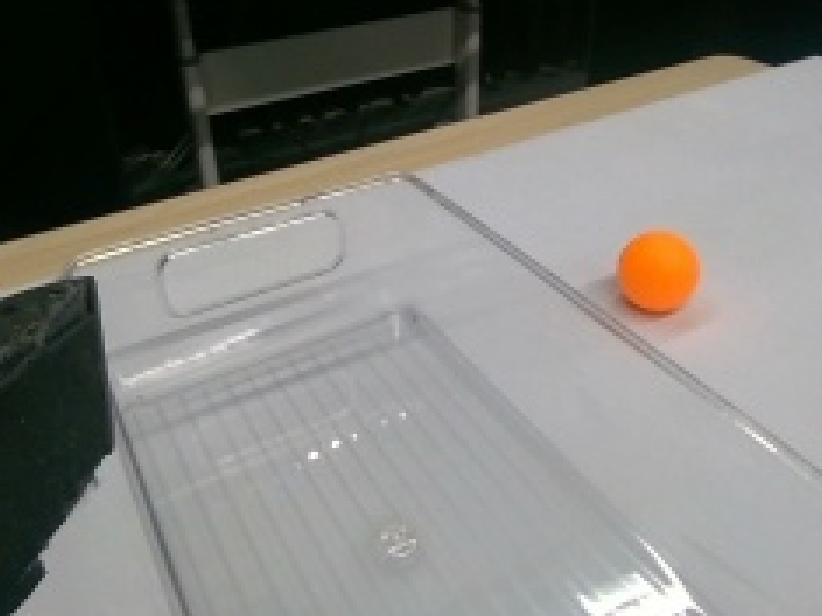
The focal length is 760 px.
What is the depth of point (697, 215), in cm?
47.8
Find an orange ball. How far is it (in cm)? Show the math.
Position in the image: (655, 260)
Edges: (659, 232), (659, 313)
Size in pixels = 313 - 232 = 81 px
Real size: about 4.0 cm
Depth = focal length * real size / size in pixels = 760 * 4.0 / 81 = 37.5 cm
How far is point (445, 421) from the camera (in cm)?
32.9
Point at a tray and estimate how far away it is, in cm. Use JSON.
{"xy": [452, 491], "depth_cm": 29.7}
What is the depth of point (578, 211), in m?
0.48
